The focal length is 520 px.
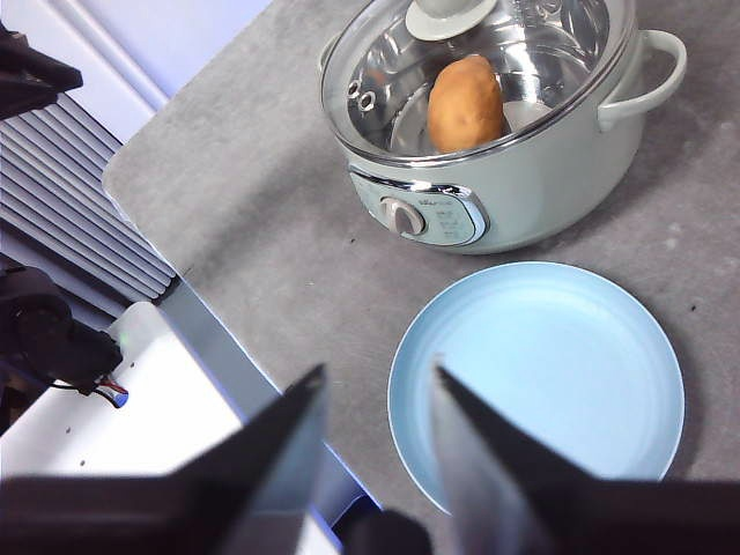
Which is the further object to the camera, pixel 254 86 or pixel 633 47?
pixel 254 86

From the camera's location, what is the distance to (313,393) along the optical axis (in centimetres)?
11.0

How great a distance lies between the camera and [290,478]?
3.44 inches

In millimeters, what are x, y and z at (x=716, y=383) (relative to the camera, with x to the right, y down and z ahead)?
(220, 70, 342)

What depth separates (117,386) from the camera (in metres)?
0.546

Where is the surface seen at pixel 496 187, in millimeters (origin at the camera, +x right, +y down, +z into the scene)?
(81, -61, 362)

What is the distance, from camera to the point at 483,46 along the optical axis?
18.87 inches

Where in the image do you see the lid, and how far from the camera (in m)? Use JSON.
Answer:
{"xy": [444, 21], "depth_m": 0.375}

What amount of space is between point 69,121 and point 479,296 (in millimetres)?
1309

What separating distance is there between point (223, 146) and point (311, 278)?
284mm

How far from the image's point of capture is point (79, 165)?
1381 millimetres

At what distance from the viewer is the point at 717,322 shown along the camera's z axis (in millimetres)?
360

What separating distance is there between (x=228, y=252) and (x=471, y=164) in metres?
0.340

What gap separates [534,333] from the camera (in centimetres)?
40.0

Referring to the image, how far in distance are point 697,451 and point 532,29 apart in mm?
354

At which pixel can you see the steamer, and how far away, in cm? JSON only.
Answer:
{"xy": [509, 172], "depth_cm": 35.3}

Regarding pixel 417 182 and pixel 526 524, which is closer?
pixel 526 524

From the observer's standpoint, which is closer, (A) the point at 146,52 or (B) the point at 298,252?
(B) the point at 298,252

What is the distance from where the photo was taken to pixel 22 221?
1.349 m
